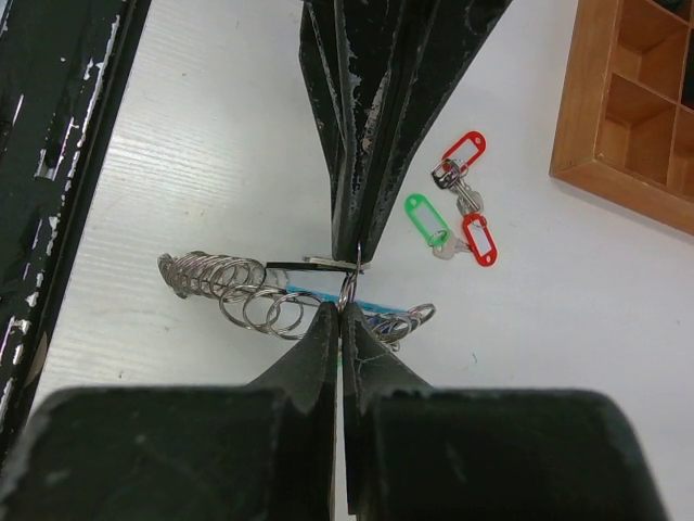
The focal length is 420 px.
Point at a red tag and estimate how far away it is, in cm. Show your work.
Position in the image: (475, 230)
Edge pixels: (470, 213), (489, 267)
Size in the image = √((489 − 470)² + (267 − 213)²) = 57 px
Actual size ≈ 4.9 cm
Distance from the camera = focal length × actual size / size in the image = 420 × 4.9 / 57 = 36.1 cm
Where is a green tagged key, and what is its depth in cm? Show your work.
Position in the image: (432, 227)
Edge pixels: (409, 195), (443, 243)
Size in the image = √((443 − 409)² + (243 − 195)²) = 59 px
Actual size ≈ 4.8 cm
Distance from the camera = focal length × actual size / size in the image = 420 × 4.8 / 59 = 34.2 cm
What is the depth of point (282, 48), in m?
0.32
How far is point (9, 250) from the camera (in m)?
0.26
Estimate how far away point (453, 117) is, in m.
0.36
